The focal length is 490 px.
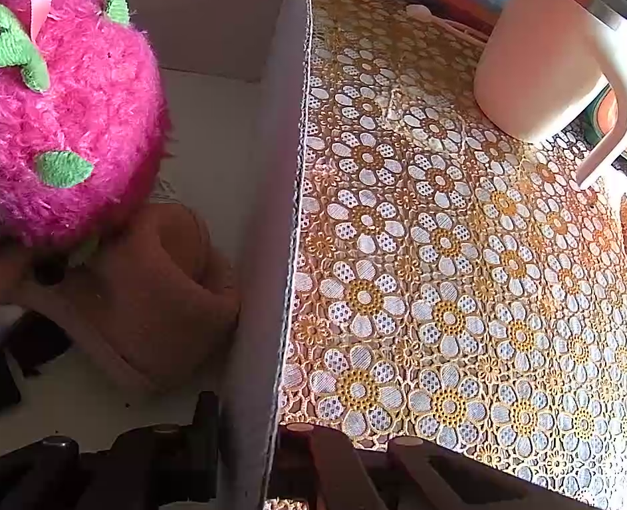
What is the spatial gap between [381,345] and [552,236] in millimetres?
161

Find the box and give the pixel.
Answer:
(280, 215)

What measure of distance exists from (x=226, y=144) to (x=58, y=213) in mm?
142

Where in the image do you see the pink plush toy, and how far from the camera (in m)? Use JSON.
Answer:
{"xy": [47, 108], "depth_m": 0.107}

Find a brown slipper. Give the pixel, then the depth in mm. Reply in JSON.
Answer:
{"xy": [154, 293], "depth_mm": 143}

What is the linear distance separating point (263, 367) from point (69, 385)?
0.11 m

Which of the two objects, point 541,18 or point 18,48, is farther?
point 541,18

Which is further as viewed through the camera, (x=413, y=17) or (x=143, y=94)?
(x=413, y=17)

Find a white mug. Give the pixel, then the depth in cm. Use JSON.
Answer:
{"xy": [554, 54], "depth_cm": 27.9}

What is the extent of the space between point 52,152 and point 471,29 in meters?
0.41

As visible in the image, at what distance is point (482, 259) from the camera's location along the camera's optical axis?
0.899 feet

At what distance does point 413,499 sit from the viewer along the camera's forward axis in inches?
2.82

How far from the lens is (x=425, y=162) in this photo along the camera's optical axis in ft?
0.98

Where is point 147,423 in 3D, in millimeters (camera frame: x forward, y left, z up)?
(175, 63, -65)

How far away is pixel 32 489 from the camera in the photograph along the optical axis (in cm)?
5.9

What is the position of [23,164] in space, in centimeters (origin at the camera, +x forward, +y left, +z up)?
(10.9, 7.2, 2.4)

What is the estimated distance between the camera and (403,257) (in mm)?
258

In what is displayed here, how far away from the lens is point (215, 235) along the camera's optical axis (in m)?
0.23

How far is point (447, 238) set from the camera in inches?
10.78

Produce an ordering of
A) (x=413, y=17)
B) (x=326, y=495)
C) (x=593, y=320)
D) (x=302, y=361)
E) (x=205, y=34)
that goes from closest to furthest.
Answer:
(x=326, y=495)
(x=302, y=361)
(x=205, y=34)
(x=593, y=320)
(x=413, y=17)

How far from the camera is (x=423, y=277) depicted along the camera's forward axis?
0.836 ft
